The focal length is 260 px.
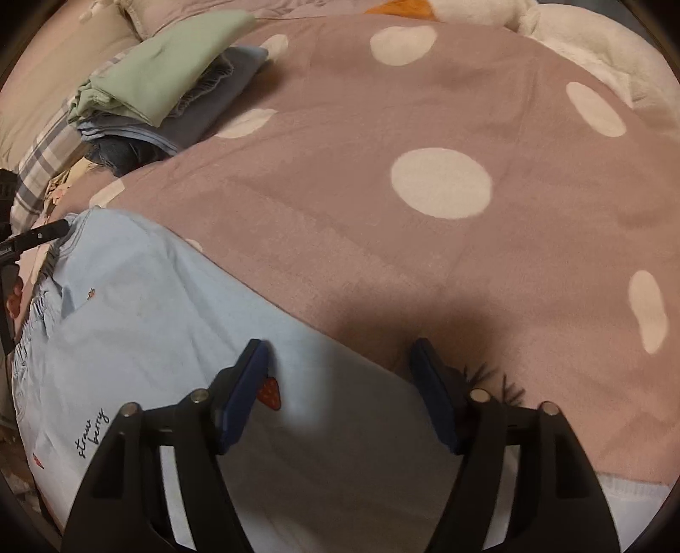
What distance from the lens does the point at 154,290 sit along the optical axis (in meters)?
0.137

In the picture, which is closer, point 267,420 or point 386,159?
point 267,420

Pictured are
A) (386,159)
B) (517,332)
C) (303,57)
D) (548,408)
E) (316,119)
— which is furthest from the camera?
(303,57)

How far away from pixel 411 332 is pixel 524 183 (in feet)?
0.428

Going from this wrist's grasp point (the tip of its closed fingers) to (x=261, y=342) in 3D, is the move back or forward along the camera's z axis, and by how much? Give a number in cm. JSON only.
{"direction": "back", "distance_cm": 2.2}

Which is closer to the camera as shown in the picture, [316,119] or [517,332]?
[517,332]

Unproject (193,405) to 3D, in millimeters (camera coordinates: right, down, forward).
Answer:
(-48, 41, 68)

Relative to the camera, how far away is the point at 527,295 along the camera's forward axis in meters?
0.110

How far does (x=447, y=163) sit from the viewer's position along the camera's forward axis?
0.153m

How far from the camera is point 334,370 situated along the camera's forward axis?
4.25 inches

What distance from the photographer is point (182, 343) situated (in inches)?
4.69

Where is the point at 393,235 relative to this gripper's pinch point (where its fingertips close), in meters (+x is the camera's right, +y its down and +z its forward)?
(0.027, -0.059, 0.006)

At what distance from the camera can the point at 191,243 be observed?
0.150 metres

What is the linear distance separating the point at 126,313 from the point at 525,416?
0.733 ft

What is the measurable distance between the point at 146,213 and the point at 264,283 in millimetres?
147

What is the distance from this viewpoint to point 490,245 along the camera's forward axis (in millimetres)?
126

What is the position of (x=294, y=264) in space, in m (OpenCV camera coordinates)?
(-0.024, -0.007, 0.134)

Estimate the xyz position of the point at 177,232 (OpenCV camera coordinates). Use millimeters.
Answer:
(-117, -33, 157)

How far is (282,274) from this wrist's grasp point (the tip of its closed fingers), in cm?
5.0

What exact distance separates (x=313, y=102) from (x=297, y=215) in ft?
0.459

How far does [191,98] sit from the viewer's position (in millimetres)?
178

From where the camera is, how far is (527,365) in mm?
96

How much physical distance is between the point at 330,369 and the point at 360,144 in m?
0.150

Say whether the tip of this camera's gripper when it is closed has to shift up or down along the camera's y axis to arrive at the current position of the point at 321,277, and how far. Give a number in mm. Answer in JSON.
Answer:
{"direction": "up", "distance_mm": 37}

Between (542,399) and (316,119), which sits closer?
(542,399)

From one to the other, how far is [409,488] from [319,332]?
0.271 feet

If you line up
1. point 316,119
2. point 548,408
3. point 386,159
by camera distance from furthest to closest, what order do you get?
1. point 316,119
2. point 386,159
3. point 548,408
